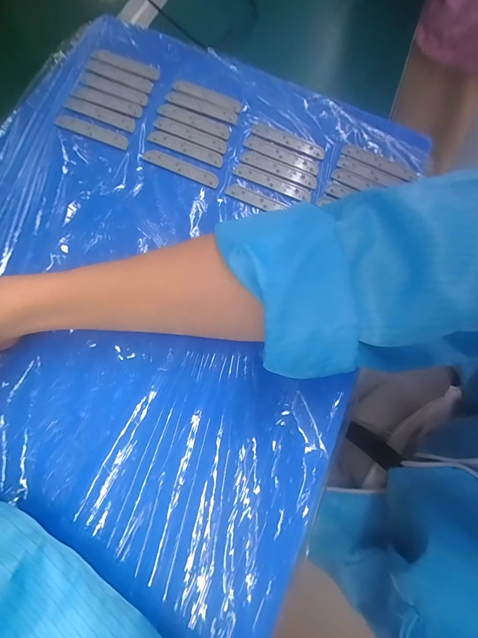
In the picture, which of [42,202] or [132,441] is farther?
[42,202]

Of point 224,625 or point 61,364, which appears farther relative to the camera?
point 61,364

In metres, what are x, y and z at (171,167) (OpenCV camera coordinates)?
(-0.066, -0.147, 0.323)

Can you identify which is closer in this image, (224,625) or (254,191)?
(224,625)

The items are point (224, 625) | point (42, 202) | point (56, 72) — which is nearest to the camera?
point (224, 625)

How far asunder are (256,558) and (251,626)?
0.04 meters

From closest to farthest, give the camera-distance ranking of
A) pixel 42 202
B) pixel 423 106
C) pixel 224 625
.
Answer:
pixel 224 625
pixel 42 202
pixel 423 106

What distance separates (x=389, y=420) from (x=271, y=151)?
351 millimetres

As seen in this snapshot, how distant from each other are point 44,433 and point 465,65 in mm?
730

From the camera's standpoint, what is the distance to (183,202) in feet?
1.03

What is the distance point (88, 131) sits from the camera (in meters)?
0.33

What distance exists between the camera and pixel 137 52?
36.8 centimetres

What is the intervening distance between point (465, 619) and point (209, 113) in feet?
1.45

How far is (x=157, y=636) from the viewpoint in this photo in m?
0.20

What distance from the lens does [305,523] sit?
23.0cm

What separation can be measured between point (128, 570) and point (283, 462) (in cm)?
12.3

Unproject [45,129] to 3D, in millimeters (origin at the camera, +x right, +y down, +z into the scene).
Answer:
(-191, -186, 327)

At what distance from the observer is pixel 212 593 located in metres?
0.21

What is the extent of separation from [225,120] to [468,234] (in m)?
0.26

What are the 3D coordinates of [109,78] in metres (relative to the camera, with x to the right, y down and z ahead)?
(-0.138, -0.256, 0.355)

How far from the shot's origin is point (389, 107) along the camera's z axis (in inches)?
26.63

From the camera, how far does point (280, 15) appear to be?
68.4 centimetres

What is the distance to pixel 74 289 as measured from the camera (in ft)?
0.72
